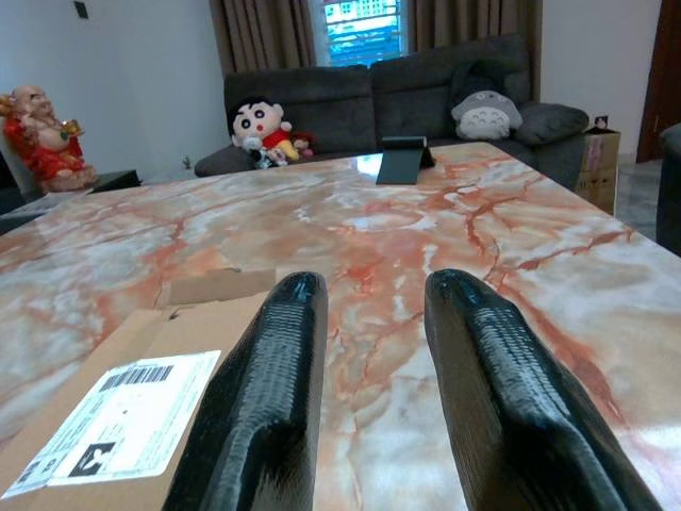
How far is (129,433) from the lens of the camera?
25.1 cm

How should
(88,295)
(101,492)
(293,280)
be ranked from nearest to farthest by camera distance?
(293,280), (101,492), (88,295)

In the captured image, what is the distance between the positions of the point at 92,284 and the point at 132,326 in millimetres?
156

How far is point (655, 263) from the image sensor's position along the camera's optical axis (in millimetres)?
373

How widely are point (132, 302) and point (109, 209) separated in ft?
1.487

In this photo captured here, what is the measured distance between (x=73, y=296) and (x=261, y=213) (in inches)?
10.58

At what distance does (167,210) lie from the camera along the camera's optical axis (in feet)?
2.417

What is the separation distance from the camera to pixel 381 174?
703 millimetres

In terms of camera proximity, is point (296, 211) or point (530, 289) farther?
point (296, 211)

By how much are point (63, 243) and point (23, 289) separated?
164mm

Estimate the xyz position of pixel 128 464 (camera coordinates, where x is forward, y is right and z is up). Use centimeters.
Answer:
(22.9, -11.6, -11.4)

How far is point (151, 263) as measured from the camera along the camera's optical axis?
0.522 meters

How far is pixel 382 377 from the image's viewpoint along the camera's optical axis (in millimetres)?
286

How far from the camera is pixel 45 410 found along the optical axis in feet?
0.965

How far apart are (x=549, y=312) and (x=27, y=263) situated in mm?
652

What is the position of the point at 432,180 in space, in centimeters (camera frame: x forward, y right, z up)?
(68.1, 14.1, 11.4)

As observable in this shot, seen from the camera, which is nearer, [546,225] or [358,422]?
[358,422]

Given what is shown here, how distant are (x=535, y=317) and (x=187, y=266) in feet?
1.223

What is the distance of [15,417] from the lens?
0.301 meters

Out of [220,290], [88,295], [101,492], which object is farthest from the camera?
[88,295]

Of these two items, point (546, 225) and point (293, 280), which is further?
point (546, 225)

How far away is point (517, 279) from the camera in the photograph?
376 millimetres

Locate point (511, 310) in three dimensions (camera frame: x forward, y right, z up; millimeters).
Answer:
(74, 29, -10)
